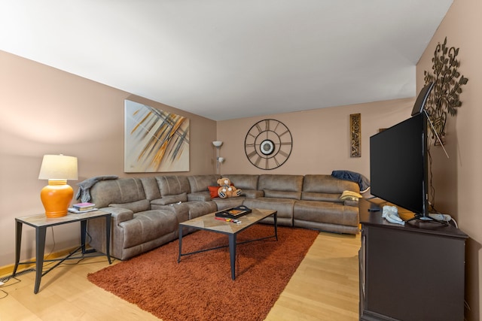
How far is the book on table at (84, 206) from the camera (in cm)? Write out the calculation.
Edges: (72, 207), (94, 205)
True span ≈ 25.7 cm
Apparent span = √((94 - 72)² + (207 - 205)²) = 22 px
Focal length ≈ 210 px
Depth = focal length × true span / apparent span = 210 × 25.7 / 22 = 245.3 cm
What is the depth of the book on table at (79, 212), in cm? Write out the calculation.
Edges: (68, 209), (98, 210)
True span ≈ 33.5 cm
Apparent span = √((98 - 68)² + (210 - 209)²) = 30 px
Depth = focal length × true span / apparent span = 210 × 33.5 / 30 = 234.5 cm
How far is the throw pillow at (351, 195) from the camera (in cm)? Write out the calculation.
Edges: (340, 195), (362, 196)
True span ≈ 36.8 cm
Apparent span = √((362 - 340)² + (196 - 195)²) = 22 px
Depth = focal length × true span / apparent span = 210 × 36.8 / 22 = 351.3 cm
